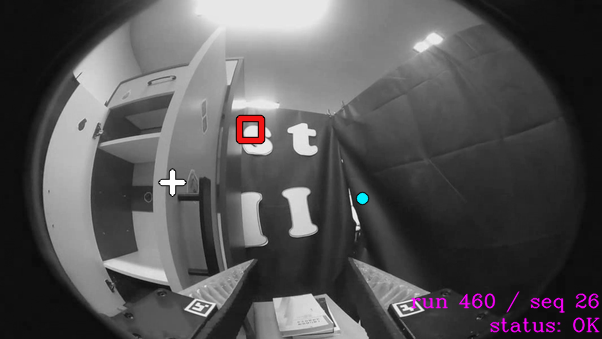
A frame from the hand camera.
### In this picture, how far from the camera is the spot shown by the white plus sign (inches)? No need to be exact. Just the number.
6

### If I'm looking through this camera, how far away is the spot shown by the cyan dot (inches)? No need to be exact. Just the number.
36

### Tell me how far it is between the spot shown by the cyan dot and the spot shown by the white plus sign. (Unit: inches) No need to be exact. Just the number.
36

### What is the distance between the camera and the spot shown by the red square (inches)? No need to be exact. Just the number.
39

